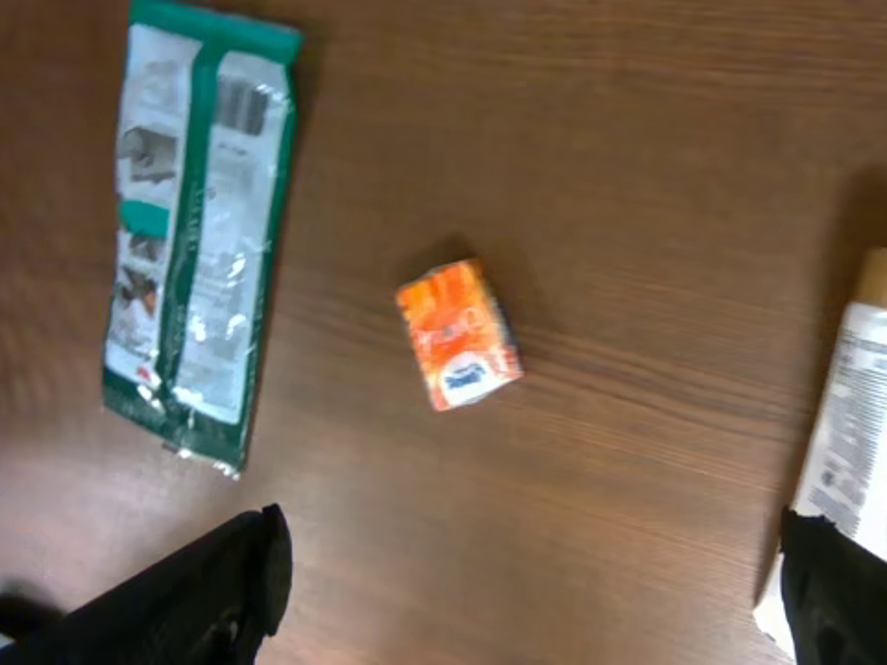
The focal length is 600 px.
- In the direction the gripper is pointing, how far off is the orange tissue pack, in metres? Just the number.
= 0.230
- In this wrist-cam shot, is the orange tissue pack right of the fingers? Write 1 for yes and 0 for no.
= 0
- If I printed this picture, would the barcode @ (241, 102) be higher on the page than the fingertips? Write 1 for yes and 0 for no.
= 1
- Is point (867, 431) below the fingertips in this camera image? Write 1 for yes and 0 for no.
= 0
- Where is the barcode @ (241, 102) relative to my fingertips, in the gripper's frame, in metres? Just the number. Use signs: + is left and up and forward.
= (+0.177, +0.046, +0.323)
